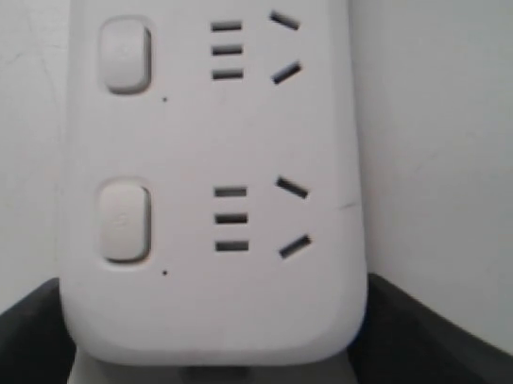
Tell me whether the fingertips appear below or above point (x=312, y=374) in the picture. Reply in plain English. In the picture, the fingertips are above point (x=312, y=374).
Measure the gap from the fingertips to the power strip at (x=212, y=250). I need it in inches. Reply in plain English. Distance is 1.3in.
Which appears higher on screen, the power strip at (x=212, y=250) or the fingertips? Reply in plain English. The power strip at (x=212, y=250) is higher in the picture.
